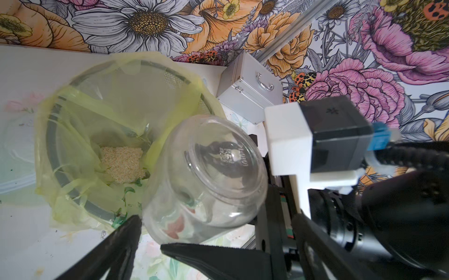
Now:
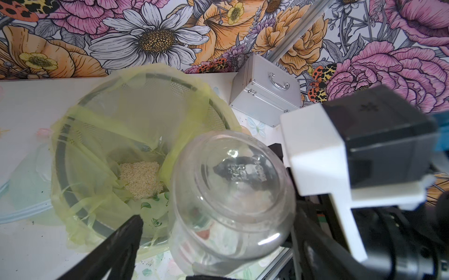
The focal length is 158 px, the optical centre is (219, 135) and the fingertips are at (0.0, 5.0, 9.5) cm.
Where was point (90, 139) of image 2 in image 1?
[78, 121]
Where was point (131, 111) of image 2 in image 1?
[122, 96]
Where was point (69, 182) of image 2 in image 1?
[60, 162]
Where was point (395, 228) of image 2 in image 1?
[333, 209]
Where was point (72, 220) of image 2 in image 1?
[63, 200]
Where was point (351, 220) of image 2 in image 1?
[306, 198]
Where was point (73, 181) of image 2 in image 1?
[64, 161]
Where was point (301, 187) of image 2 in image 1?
[275, 169]
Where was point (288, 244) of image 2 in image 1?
[254, 222]
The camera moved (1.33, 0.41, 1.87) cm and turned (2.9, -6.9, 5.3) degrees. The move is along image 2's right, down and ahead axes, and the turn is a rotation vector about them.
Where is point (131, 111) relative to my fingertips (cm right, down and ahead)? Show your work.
Match in image 1: (122, 96)
Lens distortion: small
Corrected for the turn = (122, 96) rotated by (-2.9, 6.9, -5.3) degrees = (145, 114)
Parallax in x = 145 - 131 = 14 px
Pixels from centre = 145 - 219 = -74 px
Depth = (focal length * move right - pixels from centre * move ahead) / parallax = (158 * 1.33 - (-74) * 1.87) / 14 = (210.14 - (-138.38)) / 14 = 348.52 / 14 = 24.9 cm
Right of the camera ~ -14.0 cm
Down from the camera ~ -3.6 cm
Offset = (right, down, depth) - fingertips = (-14.0, -3.6, 24.9) - (0.0, 5.0, 9.5) = (-14.0, -8.6, 15.4) cm
Would closing now pinch that exact spot? no
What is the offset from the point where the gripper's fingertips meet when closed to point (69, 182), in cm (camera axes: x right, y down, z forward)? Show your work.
Match in image 1: (60, 162)
Lens distortion: small
Corrected for the turn = (60, 162) rotated by (-2.9, 6.9, -5.3) degrees = (96, 180)
Parallax in x = 96 - 69 = 27 px
Pixels from centre = 96 - 219 = -123 px
Depth = (focal length * move right - pixels from centre * move ahead) / parallax = (158 * 1.33 - (-123) * 1.87) / 27 = (210.14 - (-230.01)) / 27 = 440.15 / 27 = 16.3 cm
Right of the camera ~ -15.5 cm
Down from the camera ~ 4.6 cm
Offset = (right, down, depth) - fingertips = (-15.5, 4.6, 16.3) - (0.0, 5.0, 9.5) = (-15.5, -0.4, 6.8) cm
Would closing now pinch that exact spot? no
